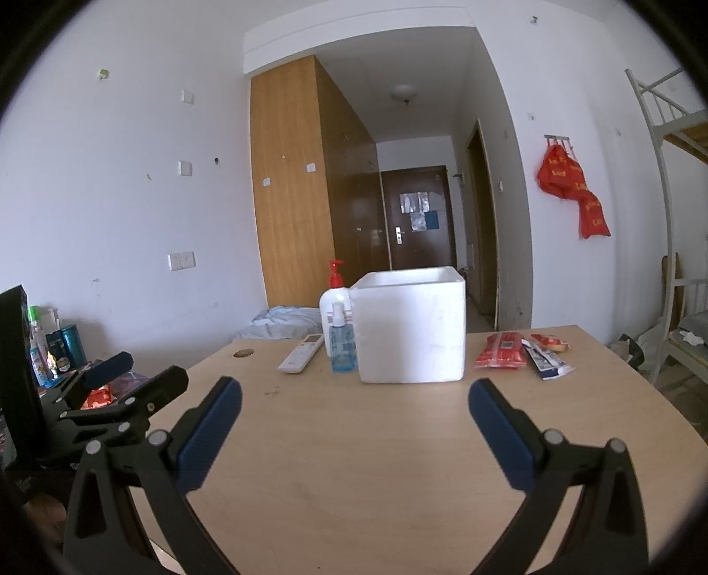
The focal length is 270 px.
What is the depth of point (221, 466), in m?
0.252
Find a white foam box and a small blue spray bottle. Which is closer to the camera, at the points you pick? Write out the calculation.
White foam box: pixel (411, 325), depth ≈ 38.9 cm
Small blue spray bottle: pixel (342, 343), depth ≈ 48.2 cm
Comparison: 38.9 < 48.2
Answer: white foam box
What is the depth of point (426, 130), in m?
3.245
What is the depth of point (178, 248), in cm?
117.8
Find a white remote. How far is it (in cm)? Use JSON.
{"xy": [301, 353], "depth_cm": 55.2}
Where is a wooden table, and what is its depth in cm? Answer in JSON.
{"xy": [354, 465], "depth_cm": 25.7}
